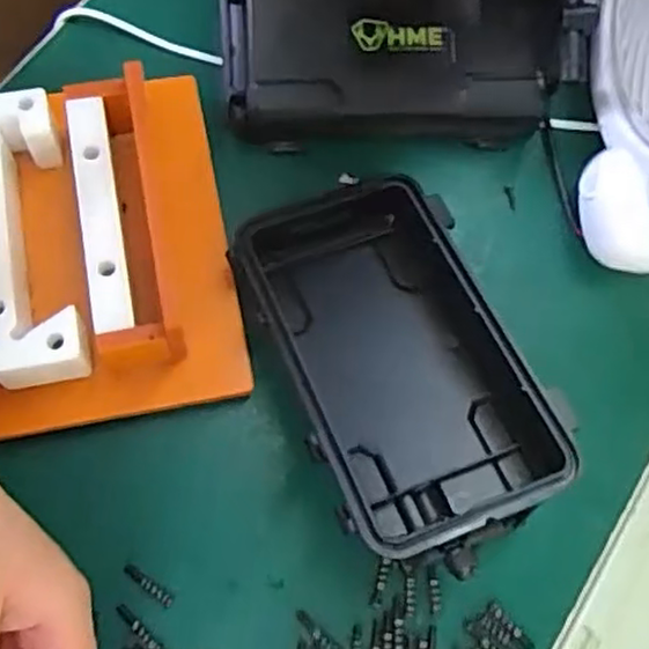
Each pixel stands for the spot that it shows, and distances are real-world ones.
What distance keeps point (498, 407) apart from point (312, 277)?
110 millimetres

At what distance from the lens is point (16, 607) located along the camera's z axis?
11.02 inches

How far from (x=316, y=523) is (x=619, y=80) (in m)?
0.273

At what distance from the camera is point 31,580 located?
28.4cm

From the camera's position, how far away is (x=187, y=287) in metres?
0.380

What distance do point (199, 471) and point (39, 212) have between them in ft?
0.500

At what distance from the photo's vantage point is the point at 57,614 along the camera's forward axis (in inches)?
11.26

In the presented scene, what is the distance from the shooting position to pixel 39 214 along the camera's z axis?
0.380 metres

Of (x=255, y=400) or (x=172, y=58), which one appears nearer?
(x=255, y=400)

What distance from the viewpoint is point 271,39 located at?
0.390m

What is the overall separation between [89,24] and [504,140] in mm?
247

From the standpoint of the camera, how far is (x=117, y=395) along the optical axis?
0.358 m

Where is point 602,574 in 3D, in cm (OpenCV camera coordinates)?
(12.9, 11.7, 37.8)

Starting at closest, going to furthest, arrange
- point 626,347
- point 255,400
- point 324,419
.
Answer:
point 324,419, point 255,400, point 626,347

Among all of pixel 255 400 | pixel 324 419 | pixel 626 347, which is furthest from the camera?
pixel 626 347

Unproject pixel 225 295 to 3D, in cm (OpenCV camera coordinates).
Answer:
(-5.0, -1.4, 38.2)

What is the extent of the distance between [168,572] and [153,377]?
88 mm

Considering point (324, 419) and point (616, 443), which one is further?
point (616, 443)

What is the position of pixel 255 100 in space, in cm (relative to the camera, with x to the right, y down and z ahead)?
(-3.6, -11.5, 39.2)

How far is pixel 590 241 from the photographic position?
0.413 meters

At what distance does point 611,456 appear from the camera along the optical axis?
0.396 m

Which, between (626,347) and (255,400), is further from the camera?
(626,347)

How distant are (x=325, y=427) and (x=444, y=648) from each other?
115 mm
